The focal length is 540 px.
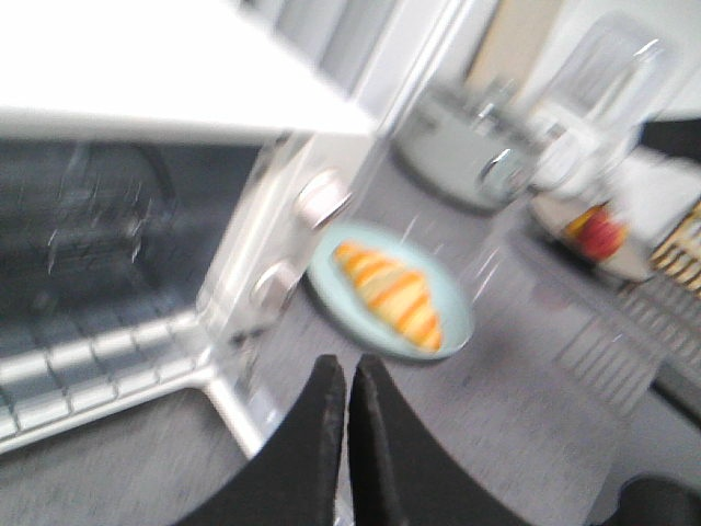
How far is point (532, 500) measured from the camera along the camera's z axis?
17.50 inches

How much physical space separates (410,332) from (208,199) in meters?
0.251

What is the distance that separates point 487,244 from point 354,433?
2.435 feet

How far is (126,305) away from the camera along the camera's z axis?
0.370 metres

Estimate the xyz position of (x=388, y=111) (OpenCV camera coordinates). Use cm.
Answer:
(7.4, -25.8, 107.4)

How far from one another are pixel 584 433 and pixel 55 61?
0.544 m

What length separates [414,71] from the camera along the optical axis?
41.16 inches

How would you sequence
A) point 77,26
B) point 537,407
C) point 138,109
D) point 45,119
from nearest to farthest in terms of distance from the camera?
point 45,119 < point 138,109 < point 77,26 < point 537,407

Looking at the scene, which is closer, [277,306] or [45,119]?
[45,119]

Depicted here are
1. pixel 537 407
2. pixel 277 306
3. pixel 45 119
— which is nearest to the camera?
pixel 45 119

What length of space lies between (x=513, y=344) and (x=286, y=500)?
593 millimetres

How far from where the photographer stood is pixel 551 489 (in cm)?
46.2

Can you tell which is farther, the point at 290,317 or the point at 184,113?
the point at 290,317

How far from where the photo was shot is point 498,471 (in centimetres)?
45.4

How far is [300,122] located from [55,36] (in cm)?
12.8

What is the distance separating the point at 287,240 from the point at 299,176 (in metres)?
0.050

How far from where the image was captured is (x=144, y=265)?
384mm

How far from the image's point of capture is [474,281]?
2.300 feet

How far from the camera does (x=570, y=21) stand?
111.4cm

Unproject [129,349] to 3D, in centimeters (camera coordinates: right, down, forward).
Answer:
(-13.9, 6.8, 34.1)

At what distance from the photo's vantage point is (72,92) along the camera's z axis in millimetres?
227

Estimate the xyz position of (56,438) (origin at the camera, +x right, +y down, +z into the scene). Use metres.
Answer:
(-0.170, 0.114, 0.314)

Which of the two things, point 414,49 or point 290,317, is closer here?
point 290,317
